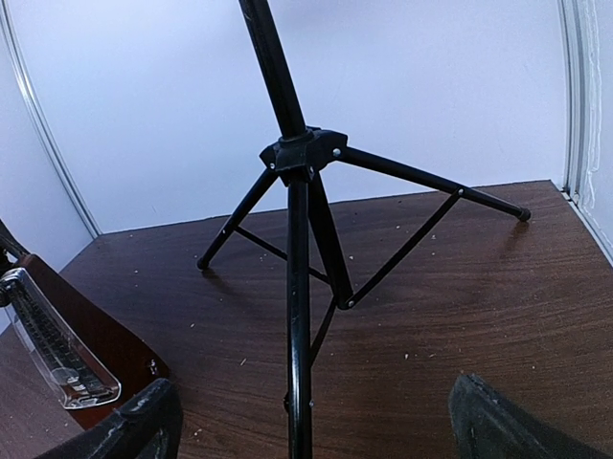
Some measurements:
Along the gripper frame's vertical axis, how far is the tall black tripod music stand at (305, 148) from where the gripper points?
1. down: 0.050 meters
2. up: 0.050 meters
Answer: 2. up: 0.050 meters
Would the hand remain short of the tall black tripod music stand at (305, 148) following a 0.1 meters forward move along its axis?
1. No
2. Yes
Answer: 2. Yes
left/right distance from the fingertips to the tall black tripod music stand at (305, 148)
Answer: left: 0.006 meters
